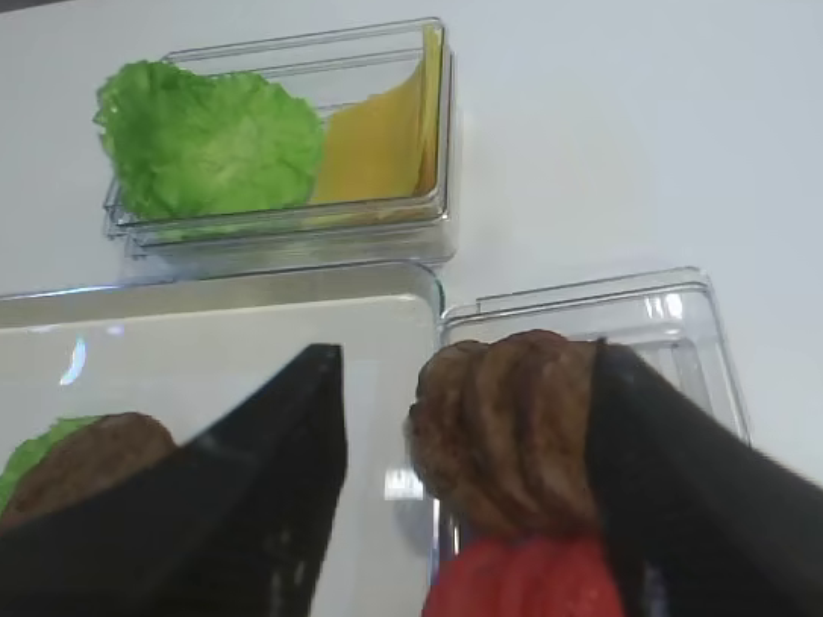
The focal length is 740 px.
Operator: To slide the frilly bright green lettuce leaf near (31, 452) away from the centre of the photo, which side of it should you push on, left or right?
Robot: right
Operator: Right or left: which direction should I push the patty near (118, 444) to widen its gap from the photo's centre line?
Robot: left
